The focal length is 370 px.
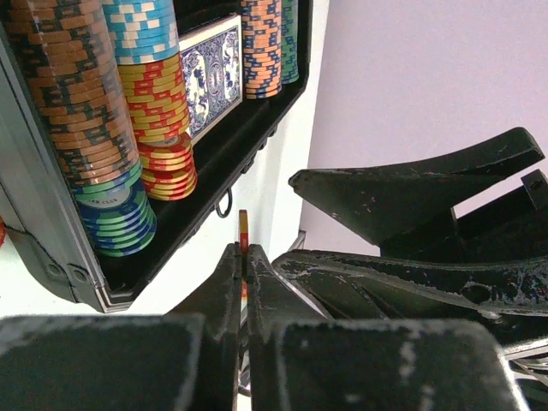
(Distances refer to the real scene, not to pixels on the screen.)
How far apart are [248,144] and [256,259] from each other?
6.68 inches

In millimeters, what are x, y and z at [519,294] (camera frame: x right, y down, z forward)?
(88, 32, 137)

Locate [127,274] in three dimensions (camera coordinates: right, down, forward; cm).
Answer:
(-6.9, 3.2, 16.8)

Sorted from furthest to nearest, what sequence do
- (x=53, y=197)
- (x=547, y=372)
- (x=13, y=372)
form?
(x=547, y=372) > (x=53, y=197) > (x=13, y=372)

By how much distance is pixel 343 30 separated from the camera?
66.7cm

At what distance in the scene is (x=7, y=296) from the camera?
0.16m

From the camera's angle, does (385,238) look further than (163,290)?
No

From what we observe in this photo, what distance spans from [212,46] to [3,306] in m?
0.19

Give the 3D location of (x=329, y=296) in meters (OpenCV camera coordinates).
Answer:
(0.025, 0.042, 0.171)

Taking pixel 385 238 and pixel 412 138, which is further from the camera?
pixel 412 138

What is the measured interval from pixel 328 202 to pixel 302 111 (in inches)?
16.37

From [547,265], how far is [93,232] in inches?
7.05

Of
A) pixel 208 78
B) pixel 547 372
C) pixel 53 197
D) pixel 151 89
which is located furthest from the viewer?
pixel 208 78

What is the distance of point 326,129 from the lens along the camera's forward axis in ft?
2.41

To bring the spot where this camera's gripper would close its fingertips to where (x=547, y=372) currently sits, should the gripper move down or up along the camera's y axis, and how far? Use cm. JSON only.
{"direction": "down", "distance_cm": 6.2}

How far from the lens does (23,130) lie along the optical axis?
0.10 metres

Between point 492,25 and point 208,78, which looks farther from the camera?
point 492,25

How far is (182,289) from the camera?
32.6cm

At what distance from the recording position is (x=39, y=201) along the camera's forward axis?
0.12 m

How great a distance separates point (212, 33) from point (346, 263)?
169mm

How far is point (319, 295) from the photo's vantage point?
17.2 cm

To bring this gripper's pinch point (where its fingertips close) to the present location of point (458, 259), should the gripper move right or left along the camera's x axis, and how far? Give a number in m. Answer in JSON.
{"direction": "right", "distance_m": 0.104}

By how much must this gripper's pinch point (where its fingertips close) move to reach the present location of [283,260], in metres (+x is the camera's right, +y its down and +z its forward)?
(0.016, 0.005, 0.016)

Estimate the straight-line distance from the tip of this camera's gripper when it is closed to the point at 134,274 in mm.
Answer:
61

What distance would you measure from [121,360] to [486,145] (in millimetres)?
214

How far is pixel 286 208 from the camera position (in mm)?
636

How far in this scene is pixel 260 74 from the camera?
0.30m
